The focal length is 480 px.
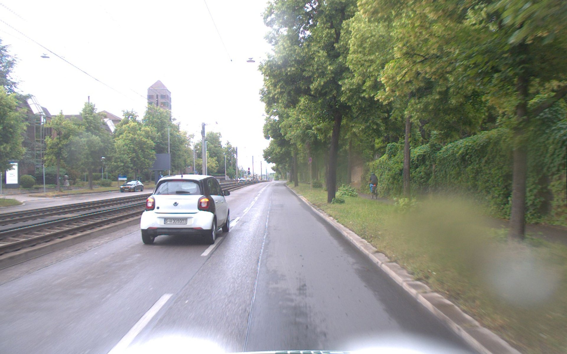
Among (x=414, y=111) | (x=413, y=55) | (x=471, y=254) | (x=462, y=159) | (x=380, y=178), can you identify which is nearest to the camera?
(x=471, y=254)

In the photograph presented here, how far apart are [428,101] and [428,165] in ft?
30.8

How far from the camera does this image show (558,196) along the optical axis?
42.4ft

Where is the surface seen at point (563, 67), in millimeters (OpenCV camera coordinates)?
(5237, -1937, 9085)

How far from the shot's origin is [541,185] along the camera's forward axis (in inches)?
523

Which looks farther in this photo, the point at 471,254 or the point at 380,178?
the point at 380,178

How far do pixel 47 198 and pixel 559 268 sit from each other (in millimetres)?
45789

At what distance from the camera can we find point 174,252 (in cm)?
967

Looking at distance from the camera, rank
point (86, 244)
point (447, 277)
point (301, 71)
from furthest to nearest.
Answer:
point (301, 71) > point (86, 244) > point (447, 277)

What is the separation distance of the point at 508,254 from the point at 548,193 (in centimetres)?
692

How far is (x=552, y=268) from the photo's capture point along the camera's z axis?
6.53 meters

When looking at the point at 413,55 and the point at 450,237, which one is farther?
the point at 413,55

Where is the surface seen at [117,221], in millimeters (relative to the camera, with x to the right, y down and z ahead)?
(-5808, 1550, 16212)

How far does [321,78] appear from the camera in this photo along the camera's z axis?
63.9 ft

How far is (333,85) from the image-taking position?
64.5 feet

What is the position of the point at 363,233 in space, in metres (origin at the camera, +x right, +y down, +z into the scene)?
(1.85, 1.38, 11.68)

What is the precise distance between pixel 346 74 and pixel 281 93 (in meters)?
3.04

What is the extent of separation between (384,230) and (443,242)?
2502 mm

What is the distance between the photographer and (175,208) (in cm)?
979

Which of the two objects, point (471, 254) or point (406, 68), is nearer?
point (471, 254)

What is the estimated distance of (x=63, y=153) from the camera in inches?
1967

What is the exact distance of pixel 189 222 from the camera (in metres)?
9.76

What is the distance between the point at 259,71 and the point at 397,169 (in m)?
10.0
